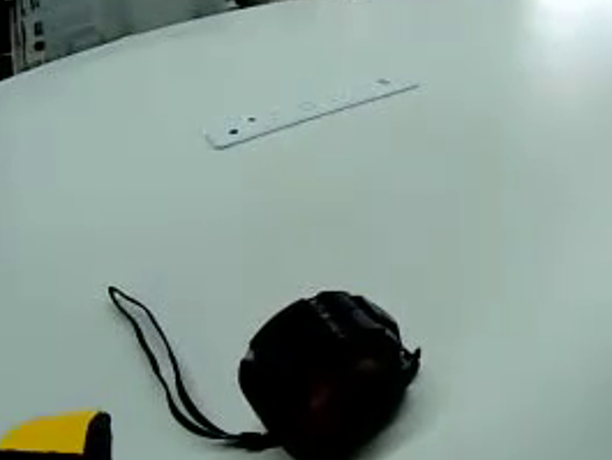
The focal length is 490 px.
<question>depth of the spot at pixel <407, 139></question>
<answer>Around 53 cm</answer>
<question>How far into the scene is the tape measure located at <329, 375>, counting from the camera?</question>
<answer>Around 22 cm</answer>
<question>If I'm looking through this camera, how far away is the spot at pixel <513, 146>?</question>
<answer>Around 50 cm</answer>
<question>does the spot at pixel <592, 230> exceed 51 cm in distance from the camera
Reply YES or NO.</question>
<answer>NO</answer>
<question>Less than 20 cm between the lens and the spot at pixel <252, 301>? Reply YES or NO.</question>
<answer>NO</answer>
